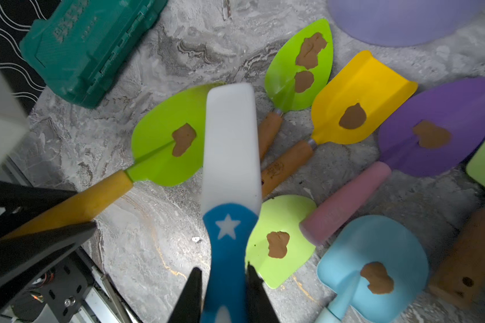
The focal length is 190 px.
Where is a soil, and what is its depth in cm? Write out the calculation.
Location: (183, 138)
Edge pixels: (173, 148), (193, 128)
Size in the image = √((193 − 173)² + (148 − 128)²) = 28 px
True size ≈ 2.4 cm
Distance = focal length × true size / size in the image = 190 × 2.4 / 28 = 16.3 cm
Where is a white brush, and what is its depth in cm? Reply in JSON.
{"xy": [231, 143], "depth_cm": 11.7}
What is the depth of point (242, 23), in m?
0.284
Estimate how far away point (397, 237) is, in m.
0.179
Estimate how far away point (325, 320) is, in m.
0.182
